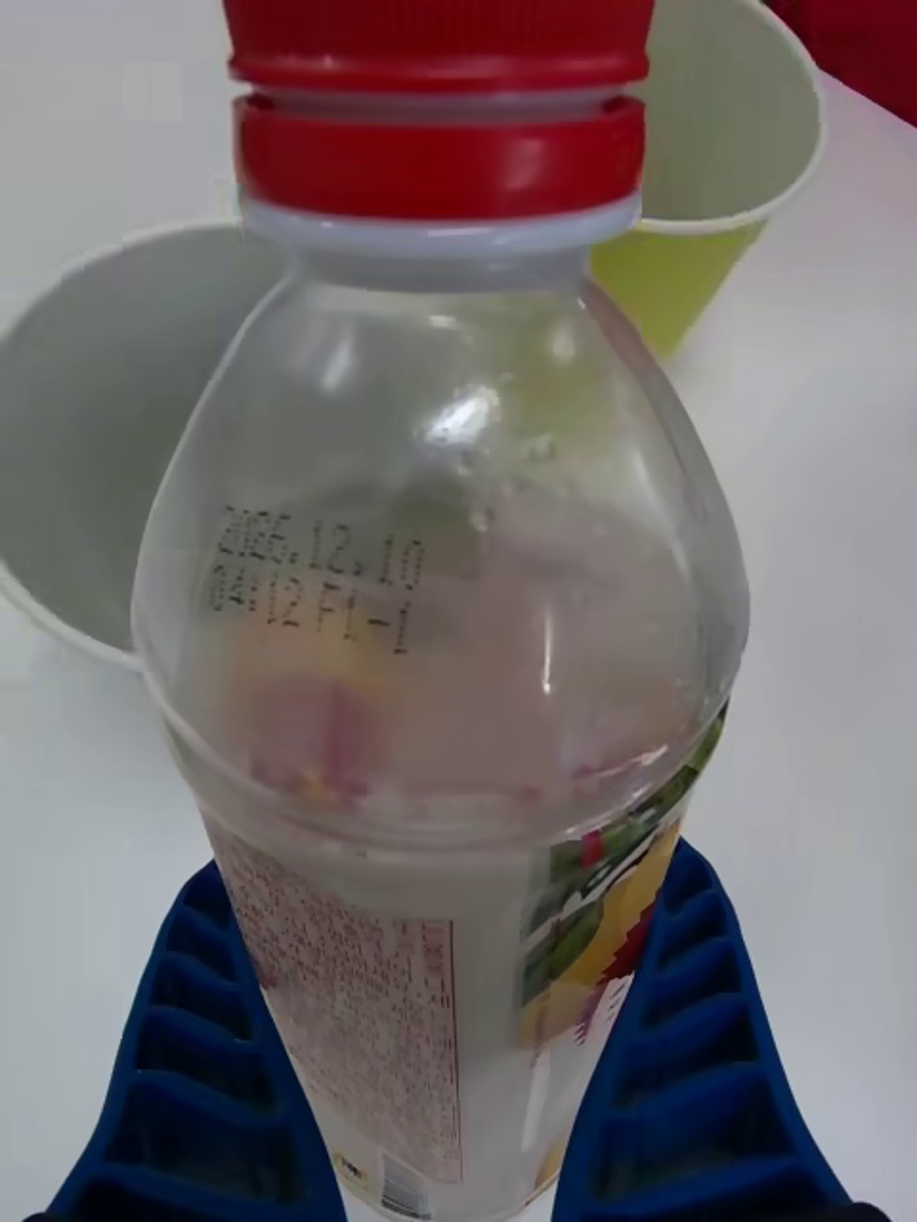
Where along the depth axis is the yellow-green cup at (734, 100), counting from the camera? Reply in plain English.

Around 43.0 centimeters.

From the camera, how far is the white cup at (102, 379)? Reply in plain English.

Its depth is about 34.7 centimeters.

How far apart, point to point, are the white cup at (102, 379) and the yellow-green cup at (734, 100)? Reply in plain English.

They're about 38.5 centimeters apart.

